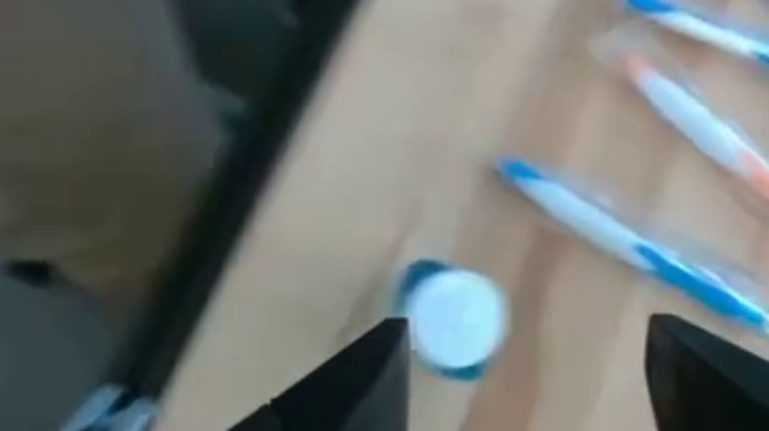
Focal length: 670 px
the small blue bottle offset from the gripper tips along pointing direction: 3.9 centimeters.
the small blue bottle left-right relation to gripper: Left.
